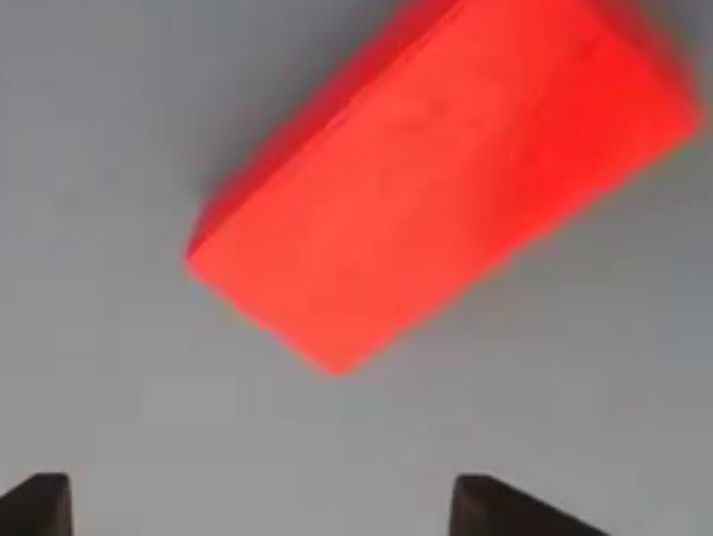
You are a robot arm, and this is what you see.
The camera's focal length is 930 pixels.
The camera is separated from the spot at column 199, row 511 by 7 in.
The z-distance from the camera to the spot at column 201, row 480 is 7 in.
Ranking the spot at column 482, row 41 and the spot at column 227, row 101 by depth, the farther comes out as the spot at column 227, row 101.
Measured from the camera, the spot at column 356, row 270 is 5 in away.
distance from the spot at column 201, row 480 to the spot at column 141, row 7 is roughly 4 in
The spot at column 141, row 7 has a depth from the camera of 5 in.
